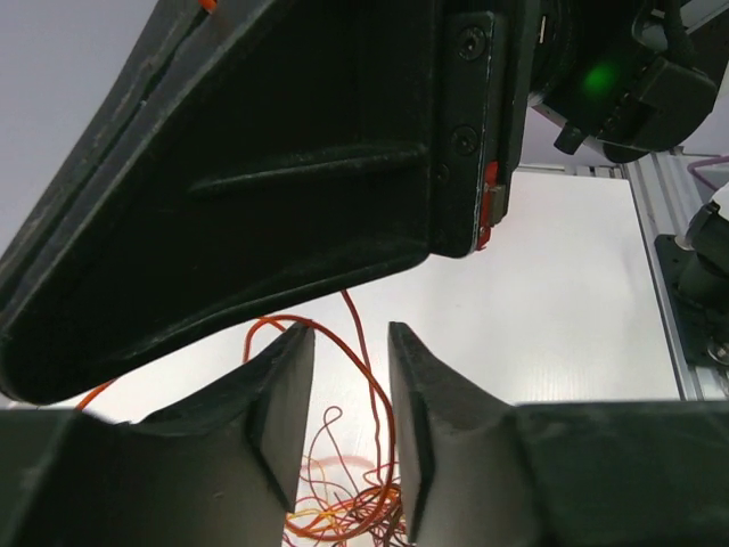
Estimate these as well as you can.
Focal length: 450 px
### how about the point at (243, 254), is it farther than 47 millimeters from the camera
yes

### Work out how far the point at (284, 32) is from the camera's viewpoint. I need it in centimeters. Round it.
7 centimeters

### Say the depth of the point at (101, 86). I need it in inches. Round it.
24 inches

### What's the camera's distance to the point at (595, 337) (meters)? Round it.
0.52 meters

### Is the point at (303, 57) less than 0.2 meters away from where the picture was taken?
yes

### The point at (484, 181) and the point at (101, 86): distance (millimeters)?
676 millimeters

